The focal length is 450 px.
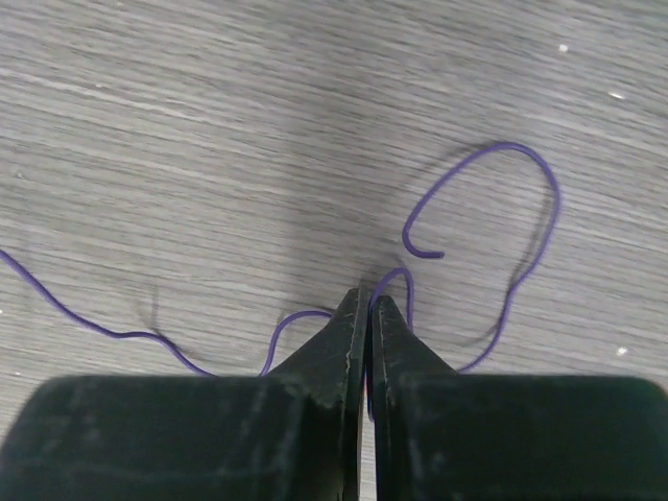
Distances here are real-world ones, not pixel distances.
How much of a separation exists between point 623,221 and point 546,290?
1.30 inches

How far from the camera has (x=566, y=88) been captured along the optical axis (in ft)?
0.406

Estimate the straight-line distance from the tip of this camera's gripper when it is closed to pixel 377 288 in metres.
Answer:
0.005

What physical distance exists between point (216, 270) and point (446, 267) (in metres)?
0.076

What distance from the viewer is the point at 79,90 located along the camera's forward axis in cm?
13.6

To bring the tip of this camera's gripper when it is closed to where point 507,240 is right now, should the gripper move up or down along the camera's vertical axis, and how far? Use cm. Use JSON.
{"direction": "up", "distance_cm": 2.1}

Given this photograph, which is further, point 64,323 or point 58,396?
point 64,323

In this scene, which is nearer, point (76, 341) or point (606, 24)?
point (606, 24)

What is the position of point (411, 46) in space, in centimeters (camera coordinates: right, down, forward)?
(2.2, -5.7, 12.4)

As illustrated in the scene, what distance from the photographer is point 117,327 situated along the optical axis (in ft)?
0.541

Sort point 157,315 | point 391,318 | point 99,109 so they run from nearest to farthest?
point 391,318 → point 99,109 → point 157,315

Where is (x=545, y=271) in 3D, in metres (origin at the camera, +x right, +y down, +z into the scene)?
(0.071, 0.007, 0.145)

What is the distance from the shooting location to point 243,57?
5.06 inches

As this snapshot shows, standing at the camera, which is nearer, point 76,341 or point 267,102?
point 267,102

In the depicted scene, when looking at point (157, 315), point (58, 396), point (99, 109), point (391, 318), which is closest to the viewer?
point (58, 396)

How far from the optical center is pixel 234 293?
15.7cm

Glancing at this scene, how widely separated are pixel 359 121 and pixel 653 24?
8.6 centimetres

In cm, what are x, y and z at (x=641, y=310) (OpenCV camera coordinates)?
(10.8, 2.1, 14.7)

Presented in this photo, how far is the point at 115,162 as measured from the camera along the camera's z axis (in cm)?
14.3

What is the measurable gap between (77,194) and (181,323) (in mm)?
52

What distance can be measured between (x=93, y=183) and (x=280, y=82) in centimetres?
6.6

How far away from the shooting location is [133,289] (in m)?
0.159

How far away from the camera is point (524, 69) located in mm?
123

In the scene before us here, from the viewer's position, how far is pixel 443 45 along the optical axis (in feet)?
0.403

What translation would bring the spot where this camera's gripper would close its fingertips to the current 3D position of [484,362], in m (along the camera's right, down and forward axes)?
(0.043, 0.024, 0.011)

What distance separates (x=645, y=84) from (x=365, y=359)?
0.112m

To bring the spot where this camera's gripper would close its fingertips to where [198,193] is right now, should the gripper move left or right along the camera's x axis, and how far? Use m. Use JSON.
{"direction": "left", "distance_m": 0.053}
